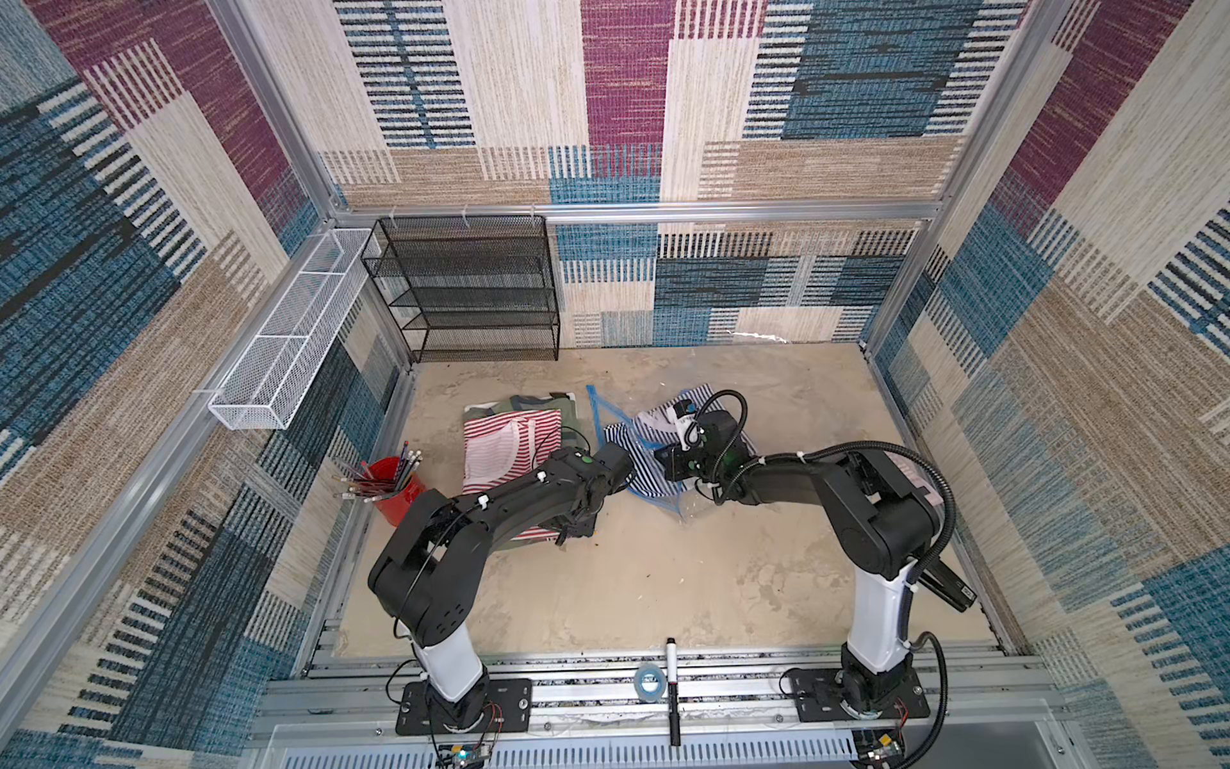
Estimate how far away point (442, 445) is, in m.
1.061
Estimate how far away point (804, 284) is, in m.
1.131
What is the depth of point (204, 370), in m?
0.665
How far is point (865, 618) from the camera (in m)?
0.618
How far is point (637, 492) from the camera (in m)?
0.961
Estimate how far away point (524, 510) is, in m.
0.543
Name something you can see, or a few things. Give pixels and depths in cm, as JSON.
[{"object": "black mesh shelf rack", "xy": [465, 284], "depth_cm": 111.2}, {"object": "blue tape roll", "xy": [648, 669], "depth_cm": 77.5}, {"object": "pens in red cup", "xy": [366, 487], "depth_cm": 87.1}]
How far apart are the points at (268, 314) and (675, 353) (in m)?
0.838
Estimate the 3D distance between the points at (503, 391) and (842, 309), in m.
0.846
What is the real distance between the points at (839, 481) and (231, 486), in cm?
83.2
